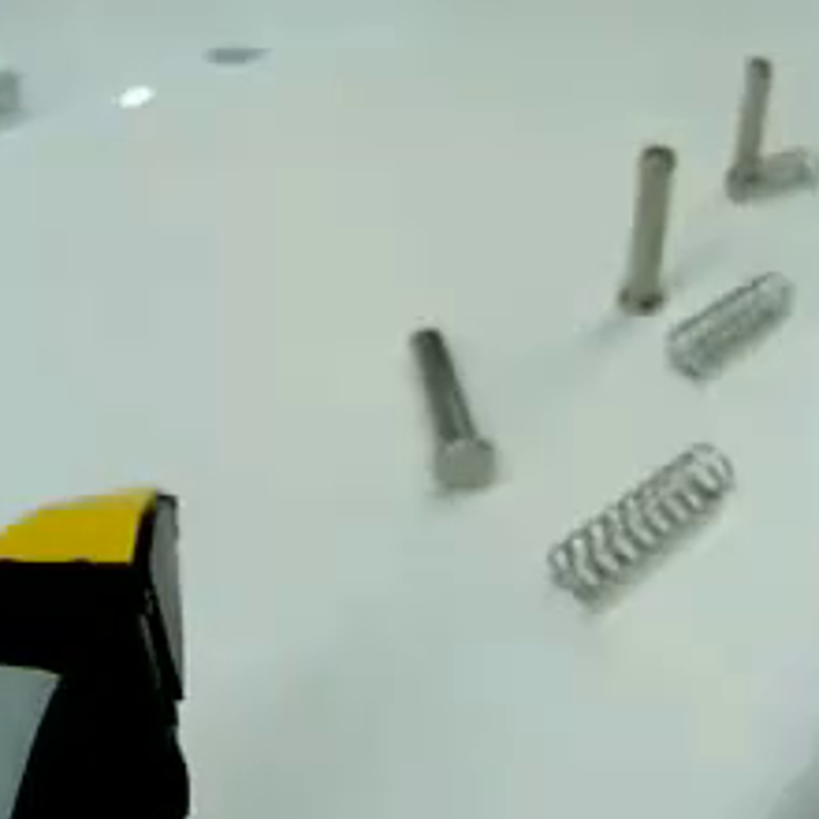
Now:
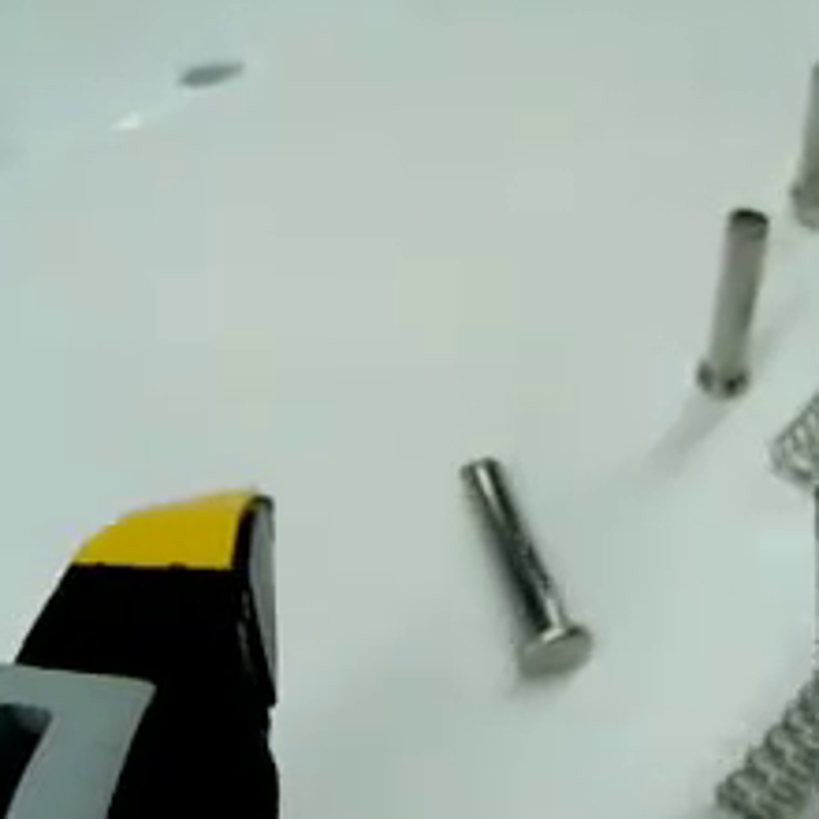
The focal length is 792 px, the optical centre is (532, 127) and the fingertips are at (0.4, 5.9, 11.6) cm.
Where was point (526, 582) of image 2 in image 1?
[449, 412]
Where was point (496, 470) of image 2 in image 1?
[437, 337]
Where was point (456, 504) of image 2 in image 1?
[403, 361]
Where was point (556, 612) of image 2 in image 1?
[469, 432]
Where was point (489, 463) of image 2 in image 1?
[432, 332]
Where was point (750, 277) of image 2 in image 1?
[659, 205]
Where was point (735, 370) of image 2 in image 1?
[650, 292]
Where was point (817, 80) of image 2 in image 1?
[750, 74]
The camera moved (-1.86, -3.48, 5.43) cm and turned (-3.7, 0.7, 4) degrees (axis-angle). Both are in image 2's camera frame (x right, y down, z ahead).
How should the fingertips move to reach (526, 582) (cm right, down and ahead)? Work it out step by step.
In image 1: (449, 412)
Lens distortion: too large to triangulate
Estimated depth ~ 15.3 cm
Right of the camera ~ -0.1 cm
Down from the camera ~ 10.0 cm
From the fingertips = (right, down, depth) - fingertips = (-0.1, 10.0, 15.3) - (0.4, 5.9, 11.6) = (-0.5, 4.1, 3.7) cm
Between the fingers? no
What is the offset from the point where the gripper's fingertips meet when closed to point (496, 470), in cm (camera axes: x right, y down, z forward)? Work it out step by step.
In image 1: (437, 337)
Lens distortion: too large to triangulate
Estimated depth ~ 18.4 cm
Right of the camera ~ -0.9 cm
Down from the camera ~ 8.5 cm
From the fingertips = (right, down, depth) - fingertips = (-0.9, 8.5, 18.4) - (0.4, 5.9, 11.6) = (-1.3, 2.6, 6.8) cm
Between the fingers? no
